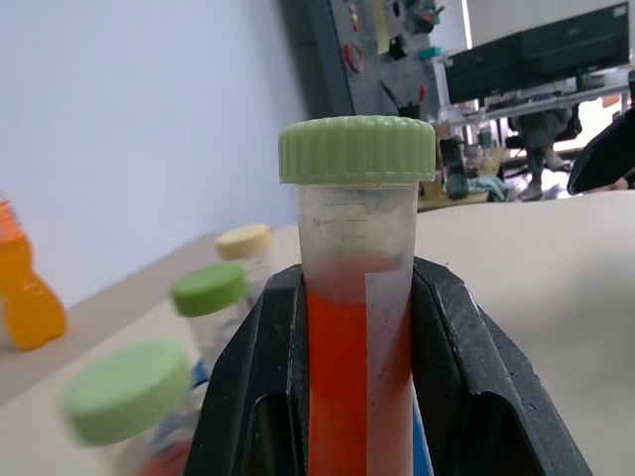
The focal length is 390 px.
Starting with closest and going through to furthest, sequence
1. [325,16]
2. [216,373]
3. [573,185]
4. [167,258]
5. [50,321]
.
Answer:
[216,373], [573,185], [50,321], [167,258], [325,16]

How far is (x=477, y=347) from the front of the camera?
6.2 cm

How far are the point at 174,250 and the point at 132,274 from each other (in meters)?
0.10

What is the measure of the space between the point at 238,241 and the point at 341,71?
3.327 ft

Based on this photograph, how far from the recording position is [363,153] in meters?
0.07

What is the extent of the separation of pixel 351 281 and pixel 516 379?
0.03m

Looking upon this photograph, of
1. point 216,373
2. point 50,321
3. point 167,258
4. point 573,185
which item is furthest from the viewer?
point 167,258

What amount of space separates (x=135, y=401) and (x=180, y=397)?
0.01 m

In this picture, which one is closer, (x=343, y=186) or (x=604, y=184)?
(x=343, y=186)

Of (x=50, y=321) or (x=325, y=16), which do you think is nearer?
(x=50, y=321)

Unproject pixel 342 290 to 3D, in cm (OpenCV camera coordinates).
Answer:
(0.5, 1.0, 7.7)

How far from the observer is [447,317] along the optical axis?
0.07 metres

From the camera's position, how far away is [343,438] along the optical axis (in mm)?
85

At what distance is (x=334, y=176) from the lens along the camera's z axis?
0.232 ft

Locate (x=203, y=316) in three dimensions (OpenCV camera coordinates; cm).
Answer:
(-4.9, 3.4, 17.1)

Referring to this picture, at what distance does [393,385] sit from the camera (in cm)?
8.2

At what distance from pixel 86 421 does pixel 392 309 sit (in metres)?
0.09

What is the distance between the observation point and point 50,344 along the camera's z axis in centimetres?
47.0

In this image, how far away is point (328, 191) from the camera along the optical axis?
0.07 metres

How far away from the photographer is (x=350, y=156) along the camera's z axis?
69 mm

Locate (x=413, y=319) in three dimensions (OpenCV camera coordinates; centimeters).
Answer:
(2.0, 1.7, 8.3)

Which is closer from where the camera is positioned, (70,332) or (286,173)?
(286,173)
